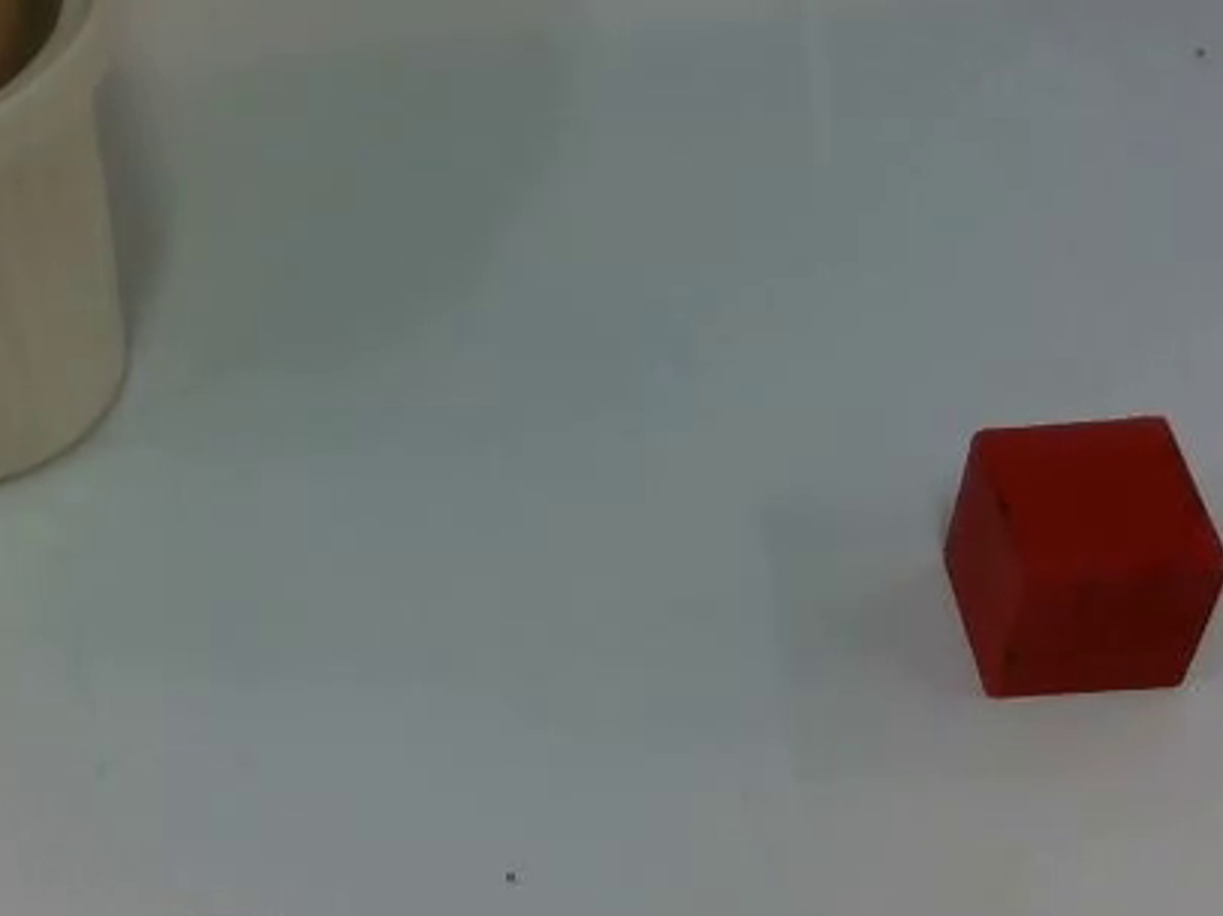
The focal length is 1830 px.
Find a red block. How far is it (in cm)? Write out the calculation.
Position in the image: (1085, 555)
Opposite edges: (948, 569), (1221, 547)
Apparent size = √((1221 − 948)² + (569 − 547)²) = 274 px
Actual size ≈ 7.1 cm
Distance = focal length × actual size ÷ apparent size = 1830 × 7.1 ÷ 274 = 47.4 cm
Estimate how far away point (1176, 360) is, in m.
0.563
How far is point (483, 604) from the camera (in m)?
0.518
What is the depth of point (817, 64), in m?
0.684
